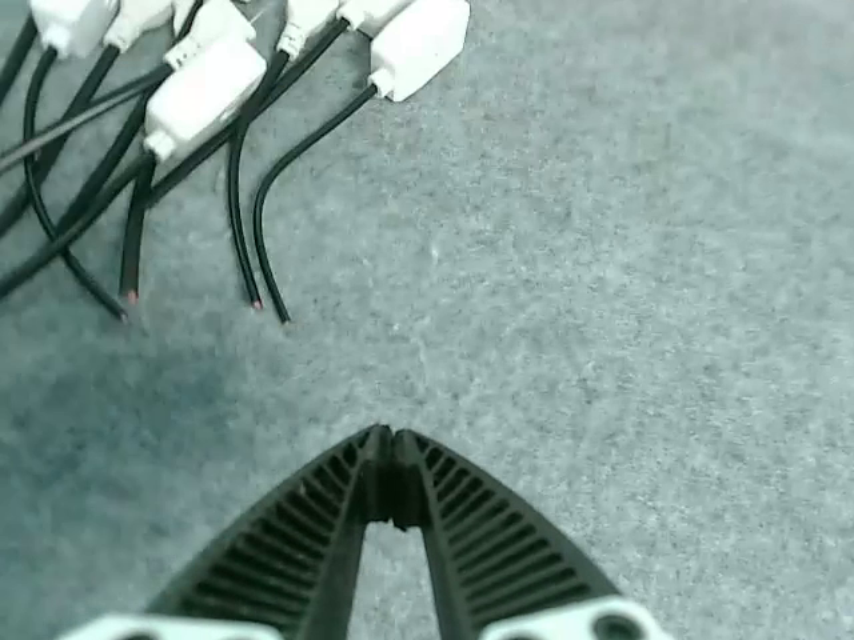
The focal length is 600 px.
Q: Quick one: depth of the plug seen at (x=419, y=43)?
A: 25.8cm.
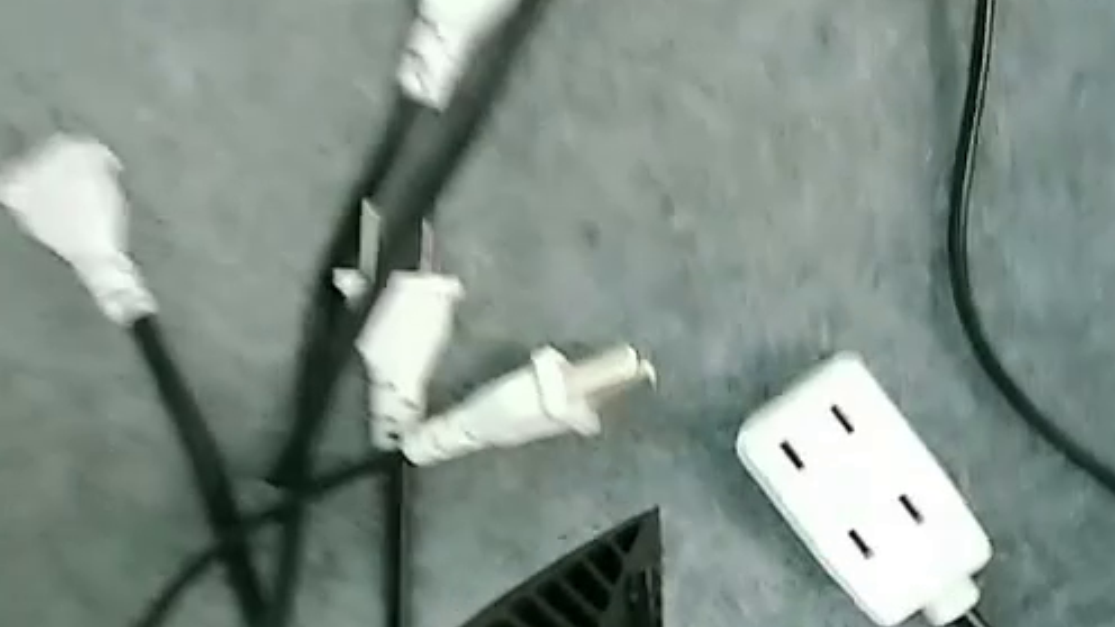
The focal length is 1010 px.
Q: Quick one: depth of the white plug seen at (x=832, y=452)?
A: 19.4cm.
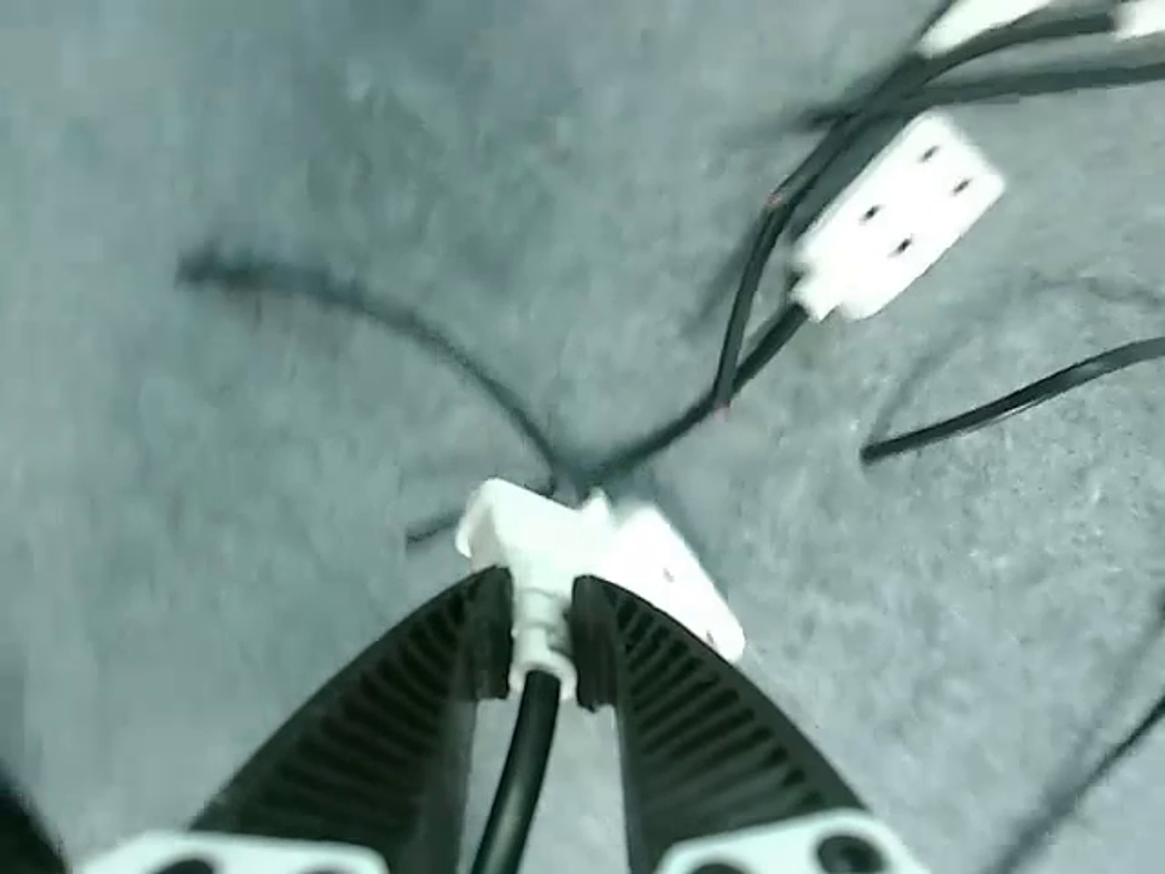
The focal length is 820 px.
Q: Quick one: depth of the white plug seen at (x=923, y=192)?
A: 21.2cm.
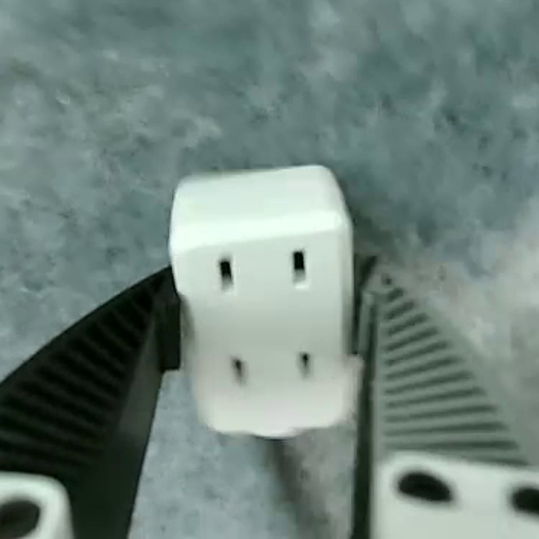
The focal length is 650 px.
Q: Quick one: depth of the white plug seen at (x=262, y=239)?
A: 10.7cm.
